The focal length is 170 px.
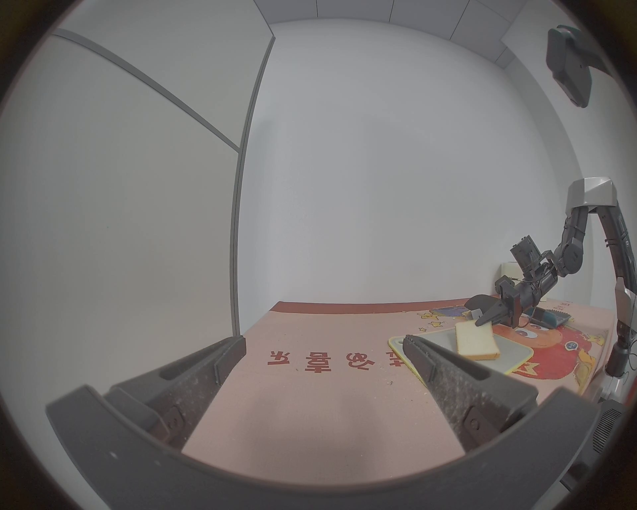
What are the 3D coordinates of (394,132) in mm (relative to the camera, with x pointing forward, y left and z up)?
(629, -332, 543)

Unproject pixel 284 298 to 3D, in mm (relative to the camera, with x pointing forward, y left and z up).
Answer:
(643, 132, -161)

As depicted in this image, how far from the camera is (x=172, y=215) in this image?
0.647ft

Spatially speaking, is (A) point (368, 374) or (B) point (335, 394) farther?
(A) point (368, 374)

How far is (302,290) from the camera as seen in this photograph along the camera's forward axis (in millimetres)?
641

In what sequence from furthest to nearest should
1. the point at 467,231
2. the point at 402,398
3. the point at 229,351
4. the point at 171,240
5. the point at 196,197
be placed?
the point at 467,231 > the point at 196,197 > the point at 171,240 > the point at 402,398 > the point at 229,351

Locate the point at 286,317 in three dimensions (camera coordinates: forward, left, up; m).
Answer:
(0.466, 0.093, -0.174)

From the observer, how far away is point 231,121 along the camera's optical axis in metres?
0.284

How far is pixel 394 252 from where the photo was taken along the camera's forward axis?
0.630 metres

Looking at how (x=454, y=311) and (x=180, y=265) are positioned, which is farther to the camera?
(x=454, y=311)

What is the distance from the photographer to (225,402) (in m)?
0.151

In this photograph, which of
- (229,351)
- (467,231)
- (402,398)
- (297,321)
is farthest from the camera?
(467,231)

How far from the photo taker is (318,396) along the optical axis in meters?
0.181

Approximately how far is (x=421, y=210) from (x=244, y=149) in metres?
0.655

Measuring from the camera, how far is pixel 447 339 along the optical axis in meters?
0.292

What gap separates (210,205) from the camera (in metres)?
0.269

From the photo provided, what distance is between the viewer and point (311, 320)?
44.8cm

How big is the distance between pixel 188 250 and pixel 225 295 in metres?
0.118

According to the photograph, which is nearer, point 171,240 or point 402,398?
point 402,398

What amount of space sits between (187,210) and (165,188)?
0.162 feet

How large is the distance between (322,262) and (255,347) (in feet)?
1.310

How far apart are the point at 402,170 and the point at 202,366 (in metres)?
0.801

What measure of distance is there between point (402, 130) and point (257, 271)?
2.867ft
